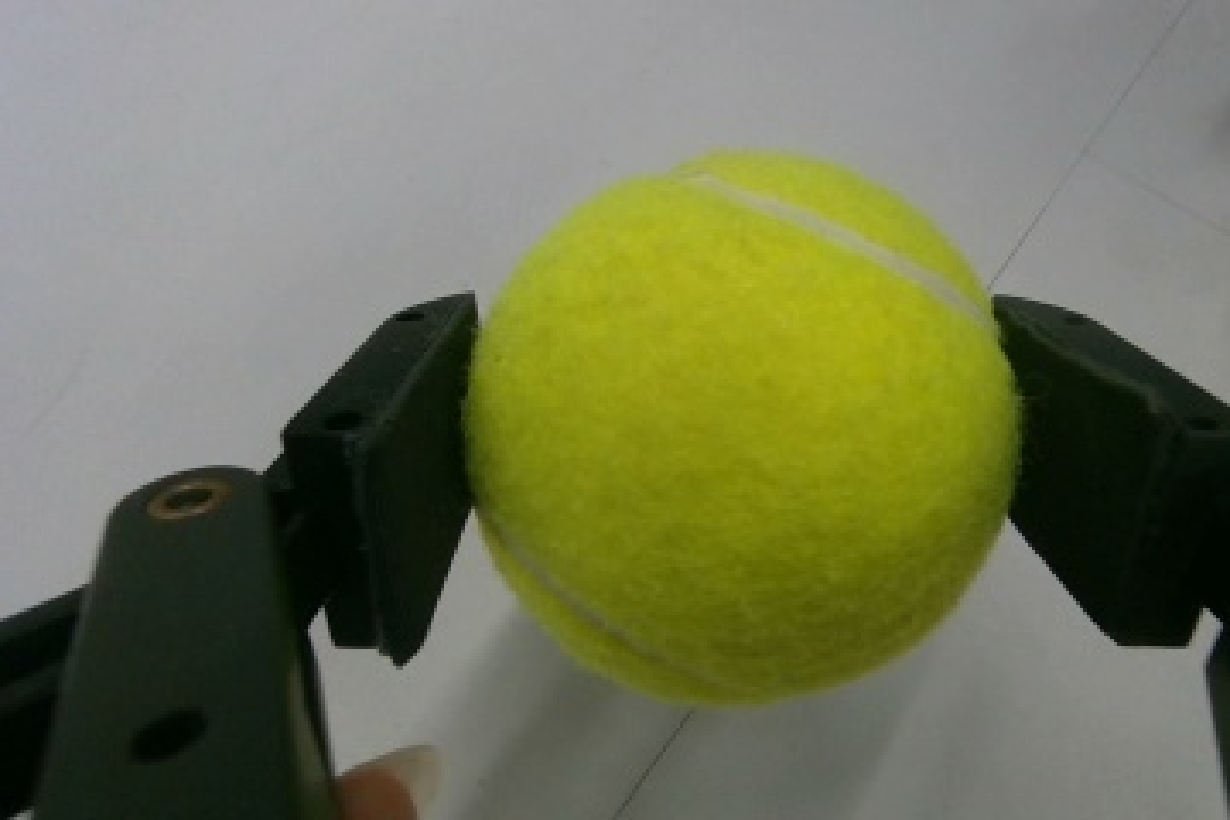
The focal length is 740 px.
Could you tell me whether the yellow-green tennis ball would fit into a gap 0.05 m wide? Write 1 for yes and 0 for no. 0
